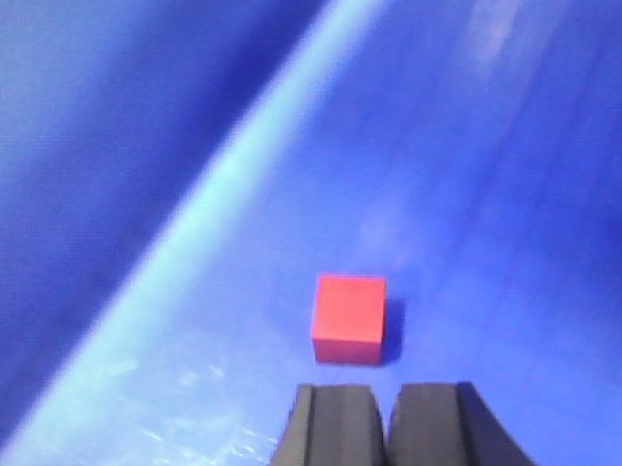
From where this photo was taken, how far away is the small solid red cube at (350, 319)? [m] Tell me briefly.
The small solid red cube at (350, 319) is at a depth of 0.348 m.
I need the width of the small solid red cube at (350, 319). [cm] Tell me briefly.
The small solid red cube at (350, 319) is roughly 3.4 cm across.
